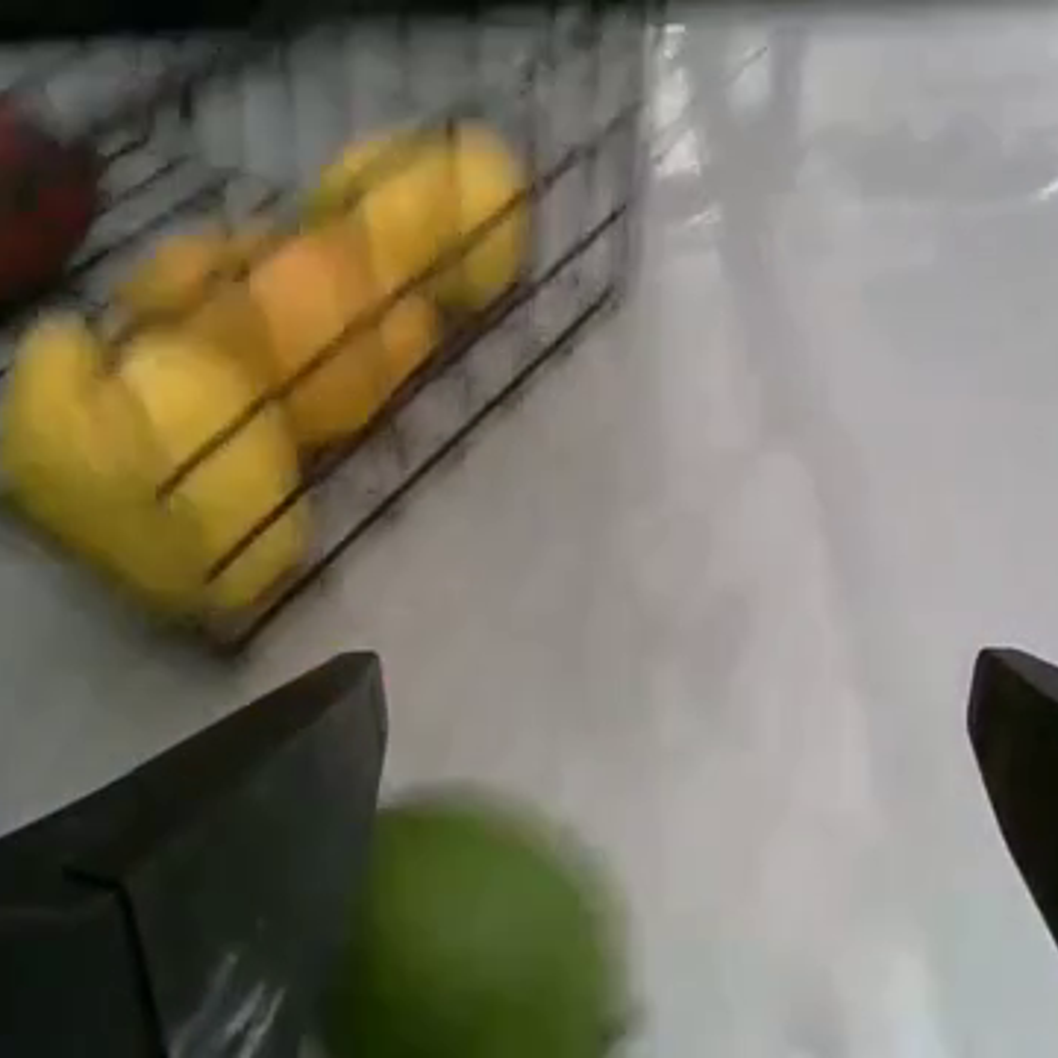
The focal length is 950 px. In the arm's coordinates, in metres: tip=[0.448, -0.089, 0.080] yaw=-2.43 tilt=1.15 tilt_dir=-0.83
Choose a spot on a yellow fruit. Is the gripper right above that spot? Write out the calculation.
Yellow fruit: pixel (418, 186)
Spot straight below the gripper: (676, 966)
Error right in the image ≈ -0.057 m
Error up in the image ≈ 0.179 m
Image right, in the arm's axes = (cos(yaw), sin(yaw)) = (cos(-2.43), sin(-2.43)) = (-0.757, -0.653)
Image up, in the arm's axes = (-sin(yaw), cos(yaw)) = (0.653, -0.757)
Move = error right × image right + error up × image up = -0.057 × (-0.757, -0.653) + 0.179 × (0.653, -0.757) = (0.160, -0.098) m
Goal = tip + move = (0.448, -0.089) + (0.160, -0.098) = (0.608, -0.187) m
Length of the move = √(0.160² + (-0.098)²) = 0.188 m
Lined up (within 0.02 m)? 0.188 ≥ 0.02, so no
